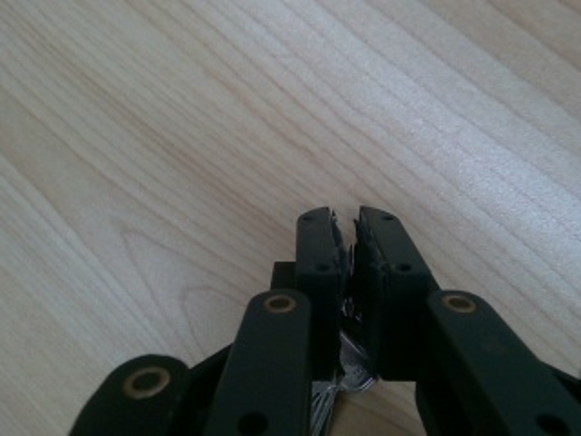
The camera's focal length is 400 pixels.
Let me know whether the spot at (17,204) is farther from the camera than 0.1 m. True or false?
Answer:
True.
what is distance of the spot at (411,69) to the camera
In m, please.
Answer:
0.111
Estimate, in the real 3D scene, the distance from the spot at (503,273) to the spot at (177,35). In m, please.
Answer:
0.121
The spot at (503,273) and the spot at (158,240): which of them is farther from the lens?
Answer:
spot at (158,240)
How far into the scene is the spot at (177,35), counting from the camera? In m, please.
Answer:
0.126
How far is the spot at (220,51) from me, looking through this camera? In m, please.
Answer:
0.123
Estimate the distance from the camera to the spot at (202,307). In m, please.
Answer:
0.125
